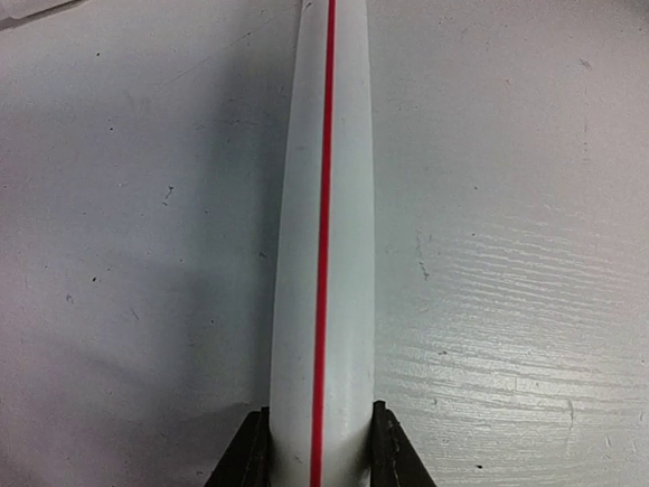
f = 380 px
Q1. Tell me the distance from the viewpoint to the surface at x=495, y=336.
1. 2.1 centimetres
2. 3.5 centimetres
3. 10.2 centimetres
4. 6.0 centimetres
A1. 3. 10.2 centimetres

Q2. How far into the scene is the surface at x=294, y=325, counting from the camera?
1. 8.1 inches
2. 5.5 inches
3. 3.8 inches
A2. 3. 3.8 inches

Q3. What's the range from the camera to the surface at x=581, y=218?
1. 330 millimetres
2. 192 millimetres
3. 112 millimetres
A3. 3. 112 millimetres

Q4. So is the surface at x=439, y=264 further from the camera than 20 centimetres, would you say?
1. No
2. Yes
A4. 1. No

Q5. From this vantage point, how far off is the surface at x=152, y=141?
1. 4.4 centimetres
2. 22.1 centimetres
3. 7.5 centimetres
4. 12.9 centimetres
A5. 4. 12.9 centimetres

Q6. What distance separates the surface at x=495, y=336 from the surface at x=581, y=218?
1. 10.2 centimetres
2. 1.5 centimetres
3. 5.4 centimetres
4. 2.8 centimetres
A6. 3. 5.4 centimetres

